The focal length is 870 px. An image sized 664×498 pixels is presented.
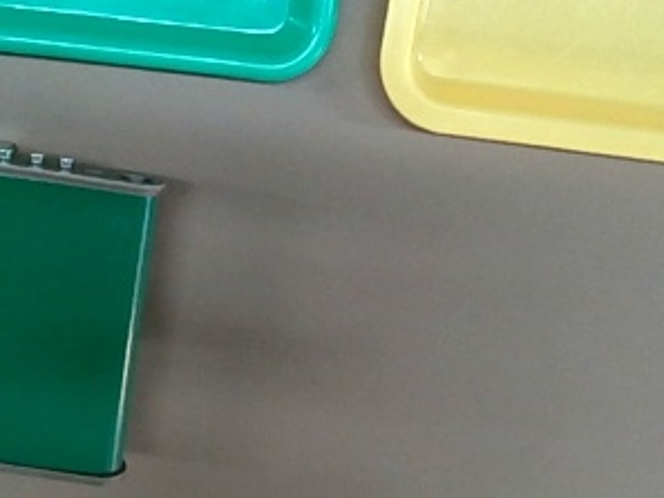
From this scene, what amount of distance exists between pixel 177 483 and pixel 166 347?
90 mm

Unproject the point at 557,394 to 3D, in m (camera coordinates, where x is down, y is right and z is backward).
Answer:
(0.085, 0.129, -0.524)

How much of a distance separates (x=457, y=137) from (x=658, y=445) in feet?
0.745

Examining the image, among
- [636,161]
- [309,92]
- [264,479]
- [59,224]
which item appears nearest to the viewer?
[59,224]

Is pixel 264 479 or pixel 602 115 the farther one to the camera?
pixel 264 479

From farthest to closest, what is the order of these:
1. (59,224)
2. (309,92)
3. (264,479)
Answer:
(264,479) > (309,92) > (59,224)

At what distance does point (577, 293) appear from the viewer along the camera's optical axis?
507mm

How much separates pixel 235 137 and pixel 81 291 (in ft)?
0.393

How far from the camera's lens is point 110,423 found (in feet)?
1.391

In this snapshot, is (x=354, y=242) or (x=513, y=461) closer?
(x=354, y=242)

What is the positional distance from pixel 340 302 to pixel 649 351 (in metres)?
0.180

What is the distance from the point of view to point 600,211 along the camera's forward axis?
49.5 centimetres

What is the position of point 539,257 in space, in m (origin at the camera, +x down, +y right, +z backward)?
(0.006, 0.112, -0.499)

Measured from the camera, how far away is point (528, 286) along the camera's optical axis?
1.651ft

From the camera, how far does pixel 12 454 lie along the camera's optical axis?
0.420m

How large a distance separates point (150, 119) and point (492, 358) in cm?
23.6

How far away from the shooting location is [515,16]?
0.459 metres

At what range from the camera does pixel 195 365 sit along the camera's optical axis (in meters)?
0.494

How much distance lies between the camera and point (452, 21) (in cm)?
45.6

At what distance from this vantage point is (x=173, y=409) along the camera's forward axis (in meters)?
0.501

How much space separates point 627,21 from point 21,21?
0.305 meters

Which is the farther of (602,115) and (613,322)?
(613,322)

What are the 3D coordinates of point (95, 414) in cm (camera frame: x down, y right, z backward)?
(8.3, -11.9, -42.1)
